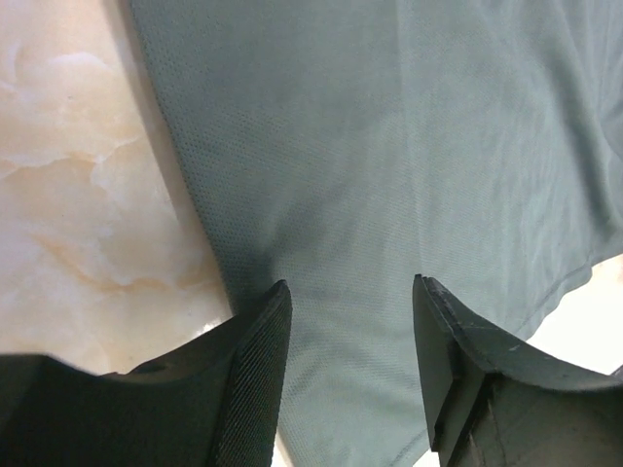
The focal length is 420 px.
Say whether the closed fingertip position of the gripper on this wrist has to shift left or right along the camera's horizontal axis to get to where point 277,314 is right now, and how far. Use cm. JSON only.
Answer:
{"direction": "left", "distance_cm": 2.6}

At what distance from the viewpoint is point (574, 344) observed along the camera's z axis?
0.403 meters

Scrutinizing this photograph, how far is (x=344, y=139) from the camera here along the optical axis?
16.1cm

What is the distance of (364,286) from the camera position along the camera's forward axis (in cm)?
18.6

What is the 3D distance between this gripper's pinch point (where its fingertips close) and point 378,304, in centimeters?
5.0

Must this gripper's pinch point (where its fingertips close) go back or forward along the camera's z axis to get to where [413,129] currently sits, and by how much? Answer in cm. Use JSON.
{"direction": "forward", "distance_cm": 3.5}

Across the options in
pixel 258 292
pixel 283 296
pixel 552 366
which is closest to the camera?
pixel 552 366

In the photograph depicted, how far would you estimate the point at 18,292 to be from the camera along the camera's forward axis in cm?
11.3

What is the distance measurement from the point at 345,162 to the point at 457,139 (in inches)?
2.98

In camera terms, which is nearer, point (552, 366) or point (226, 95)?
point (552, 366)

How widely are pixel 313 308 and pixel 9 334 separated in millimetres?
96

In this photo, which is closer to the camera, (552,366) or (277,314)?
(552,366)

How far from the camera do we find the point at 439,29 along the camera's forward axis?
18.0 centimetres

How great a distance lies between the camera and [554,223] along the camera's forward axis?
0.988 ft

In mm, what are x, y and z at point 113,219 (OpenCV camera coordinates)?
(-54, -4, 122)

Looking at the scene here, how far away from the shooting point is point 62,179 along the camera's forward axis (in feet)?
0.371

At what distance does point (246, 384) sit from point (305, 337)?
3.45 inches

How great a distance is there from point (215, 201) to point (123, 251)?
30 mm

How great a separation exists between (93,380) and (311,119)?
0.123 metres

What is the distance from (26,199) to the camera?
11.0cm

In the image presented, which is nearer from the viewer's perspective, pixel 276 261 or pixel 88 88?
pixel 88 88

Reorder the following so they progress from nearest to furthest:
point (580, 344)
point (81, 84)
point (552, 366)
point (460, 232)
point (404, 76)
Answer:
point (552, 366) < point (81, 84) < point (404, 76) < point (460, 232) < point (580, 344)

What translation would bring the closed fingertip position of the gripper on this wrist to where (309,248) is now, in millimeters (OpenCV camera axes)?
(-17, -14, 14)

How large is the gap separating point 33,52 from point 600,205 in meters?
0.396

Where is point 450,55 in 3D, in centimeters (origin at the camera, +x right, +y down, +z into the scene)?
(6.4, -8.2, 18.8)

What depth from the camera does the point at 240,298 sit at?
14.9 cm

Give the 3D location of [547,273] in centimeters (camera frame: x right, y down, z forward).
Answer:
(18.8, 3.2, 31.5)
